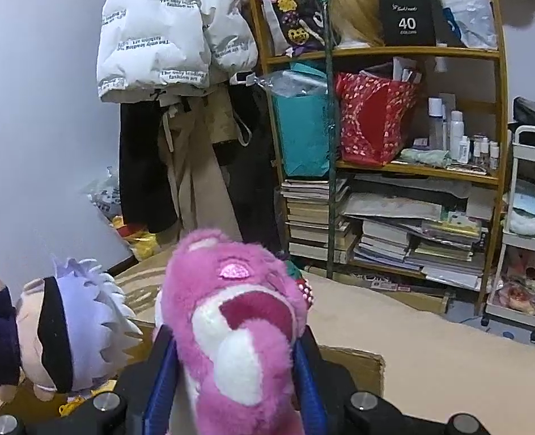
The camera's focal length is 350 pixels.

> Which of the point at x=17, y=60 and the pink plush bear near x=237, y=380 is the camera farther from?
The point at x=17, y=60
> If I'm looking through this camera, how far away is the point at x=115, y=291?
189 mm
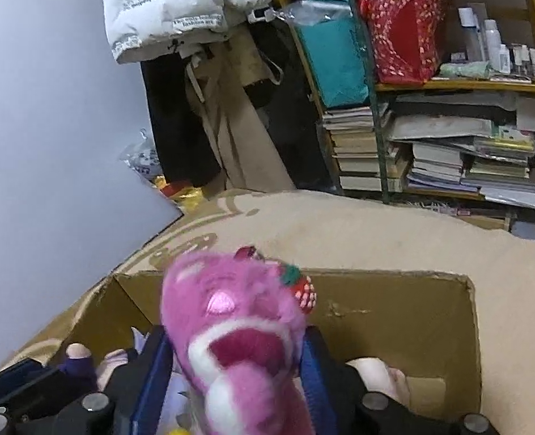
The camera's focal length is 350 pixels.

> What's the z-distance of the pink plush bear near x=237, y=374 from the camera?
83 mm
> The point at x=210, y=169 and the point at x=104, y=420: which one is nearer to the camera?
The point at x=104, y=420
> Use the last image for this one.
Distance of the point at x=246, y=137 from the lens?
1102 mm
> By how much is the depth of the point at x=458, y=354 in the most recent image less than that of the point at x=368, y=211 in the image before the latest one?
866 mm
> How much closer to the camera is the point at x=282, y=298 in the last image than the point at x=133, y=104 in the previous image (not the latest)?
894 mm
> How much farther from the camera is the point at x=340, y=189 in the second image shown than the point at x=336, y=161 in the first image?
183 mm
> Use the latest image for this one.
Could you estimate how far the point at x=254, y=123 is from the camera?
1076 mm
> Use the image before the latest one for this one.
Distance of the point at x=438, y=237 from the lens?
933 mm
